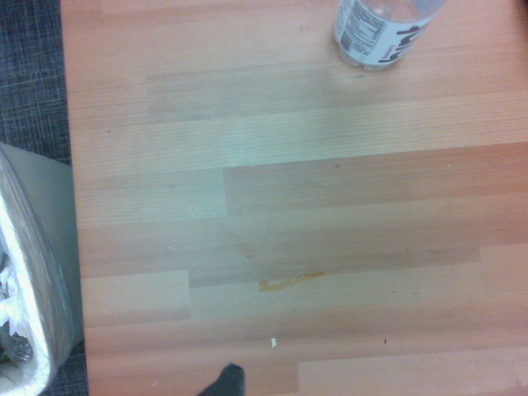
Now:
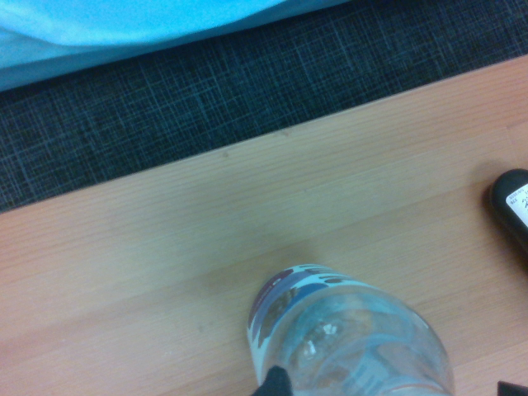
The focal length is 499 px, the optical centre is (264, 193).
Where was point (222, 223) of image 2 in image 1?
out of view
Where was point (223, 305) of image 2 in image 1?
[319, 17]
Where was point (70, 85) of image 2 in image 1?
out of view
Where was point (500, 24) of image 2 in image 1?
out of view
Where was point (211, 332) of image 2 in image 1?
[307, 33]
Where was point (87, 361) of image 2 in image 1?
[227, 33]
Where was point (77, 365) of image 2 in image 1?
[220, 33]
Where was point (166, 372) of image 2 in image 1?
[273, 51]
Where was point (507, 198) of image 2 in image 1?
out of view
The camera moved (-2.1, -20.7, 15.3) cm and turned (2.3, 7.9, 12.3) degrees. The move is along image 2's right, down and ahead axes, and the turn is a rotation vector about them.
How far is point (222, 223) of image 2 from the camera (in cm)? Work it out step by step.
Match in image 1: out of view, so can't triangulate
Depth ~ 30.6 cm
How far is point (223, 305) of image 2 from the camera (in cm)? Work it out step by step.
Match in image 1: (319, 17)
Lens distortion: small
With the camera's turn undone = (319, 17) rotated by (-2.3, -7.9, -12.3) degrees = (214, 39)
Shift in y = 39 - 305 = -266 px
Pixels from centre = 39 - 193 = -154 px
Depth = (focal length * move down - pixels from centre * move ahead) / shift = (499 * (-20.7) - (-154) * 15.3) / (-266) = (-10329.3 - (-2356.2)) / (-266) = -7973.1 / (-266) = 30.0 cm
